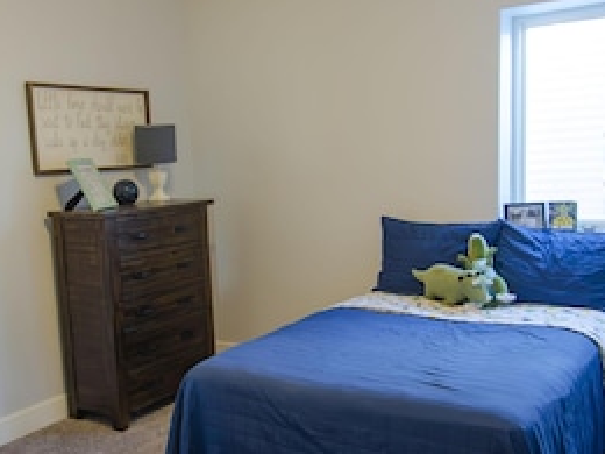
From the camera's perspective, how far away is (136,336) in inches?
146

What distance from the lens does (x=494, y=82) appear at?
12.7 feet

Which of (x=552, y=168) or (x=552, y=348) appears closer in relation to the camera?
(x=552, y=348)

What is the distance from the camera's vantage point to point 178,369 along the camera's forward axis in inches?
156

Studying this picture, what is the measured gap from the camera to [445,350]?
277 centimetres

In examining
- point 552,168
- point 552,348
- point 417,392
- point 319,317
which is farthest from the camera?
point 552,168

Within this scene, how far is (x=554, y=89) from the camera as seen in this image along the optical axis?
3.96 meters

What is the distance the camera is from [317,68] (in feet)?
14.2

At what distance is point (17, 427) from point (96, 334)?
629 mm

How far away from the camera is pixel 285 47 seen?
4413mm

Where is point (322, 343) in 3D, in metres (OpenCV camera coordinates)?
(0.07, 0.46, 2.87)

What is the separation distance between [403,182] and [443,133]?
0.34m

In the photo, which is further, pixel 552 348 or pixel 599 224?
pixel 599 224

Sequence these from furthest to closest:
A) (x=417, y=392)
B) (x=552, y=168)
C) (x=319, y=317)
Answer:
(x=552, y=168)
(x=319, y=317)
(x=417, y=392)

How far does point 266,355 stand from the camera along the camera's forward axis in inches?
107

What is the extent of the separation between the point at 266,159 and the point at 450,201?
1.18 metres

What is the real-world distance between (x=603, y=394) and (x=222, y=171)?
2670 mm

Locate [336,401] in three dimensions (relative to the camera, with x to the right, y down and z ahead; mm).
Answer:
(101, 570, 2353)

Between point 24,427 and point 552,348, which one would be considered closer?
point 552,348

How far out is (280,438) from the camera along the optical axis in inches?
96.7

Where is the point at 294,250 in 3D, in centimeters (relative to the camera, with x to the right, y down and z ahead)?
(-7, 15, 455)

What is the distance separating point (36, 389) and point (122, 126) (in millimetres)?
1594

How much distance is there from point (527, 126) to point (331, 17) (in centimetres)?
123
